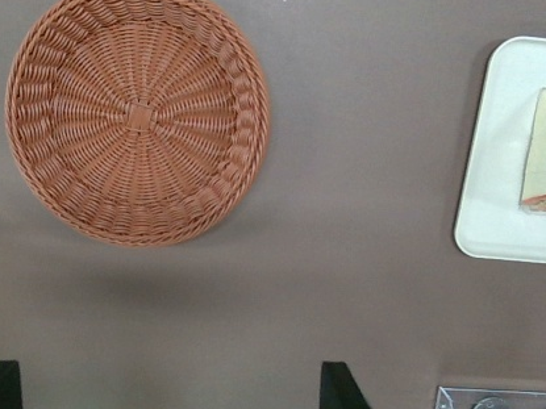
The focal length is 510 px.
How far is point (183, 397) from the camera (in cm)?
69.8
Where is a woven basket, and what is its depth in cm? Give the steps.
Position in the image: (137, 108)
Edges: (5, 111), (267, 111)
Span in the image = 267 − 5 = 262 px
True span ≈ 29.0 cm
Distance from the camera = focal length × true span / span in the image = 510 × 29.0 / 262 = 56.5 cm
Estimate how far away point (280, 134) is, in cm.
61.6
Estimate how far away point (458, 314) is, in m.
0.662
